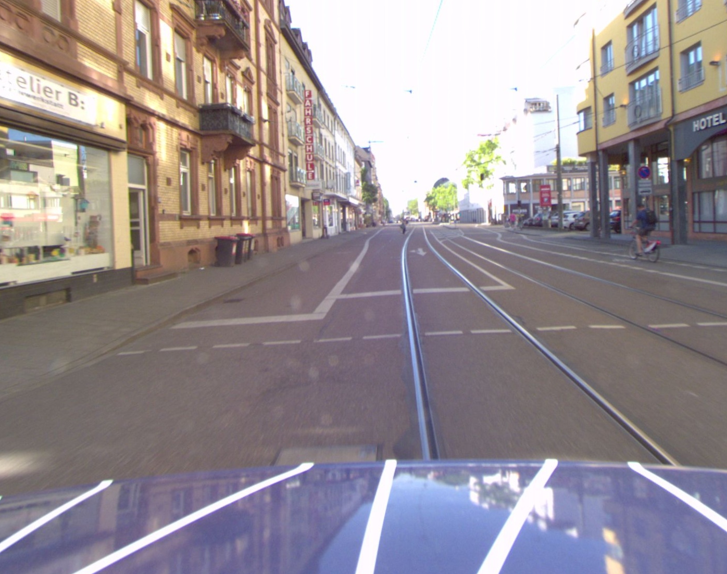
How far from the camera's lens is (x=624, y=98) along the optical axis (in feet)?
70.1

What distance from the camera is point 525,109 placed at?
64.0 meters

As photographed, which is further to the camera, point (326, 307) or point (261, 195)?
point (261, 195)

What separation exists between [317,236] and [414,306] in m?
30.0

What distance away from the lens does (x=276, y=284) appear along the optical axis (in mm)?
14150

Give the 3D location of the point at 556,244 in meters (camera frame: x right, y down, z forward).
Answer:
(10.09, -2.21, 23.93)

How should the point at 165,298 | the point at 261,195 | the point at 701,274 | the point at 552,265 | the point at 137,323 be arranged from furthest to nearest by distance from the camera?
the point at 261,195
the point at 552,265
the point at 701,274
the point at 165,298
the point at 137,323

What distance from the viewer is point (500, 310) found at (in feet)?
26.9

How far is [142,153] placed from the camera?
40.5 feet

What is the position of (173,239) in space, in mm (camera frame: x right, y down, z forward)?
(-5554, -1465, 14324)

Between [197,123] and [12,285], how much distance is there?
30.1 ft

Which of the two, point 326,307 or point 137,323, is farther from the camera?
point 326,307

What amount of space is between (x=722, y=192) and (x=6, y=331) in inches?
982

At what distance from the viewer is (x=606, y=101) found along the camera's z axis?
23.5 m

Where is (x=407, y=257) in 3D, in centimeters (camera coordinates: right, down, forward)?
(192, -127, 2001)

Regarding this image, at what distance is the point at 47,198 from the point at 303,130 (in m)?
22.7

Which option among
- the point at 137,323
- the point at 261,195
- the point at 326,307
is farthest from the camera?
the point at 261,195

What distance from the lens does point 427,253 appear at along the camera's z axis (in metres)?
21.4

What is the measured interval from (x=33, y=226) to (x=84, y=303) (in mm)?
1796

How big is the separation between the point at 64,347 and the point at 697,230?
2495 centimetres

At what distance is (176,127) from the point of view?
13921 millimetres

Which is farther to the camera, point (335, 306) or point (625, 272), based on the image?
point (625, 272)

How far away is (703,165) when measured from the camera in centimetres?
2063
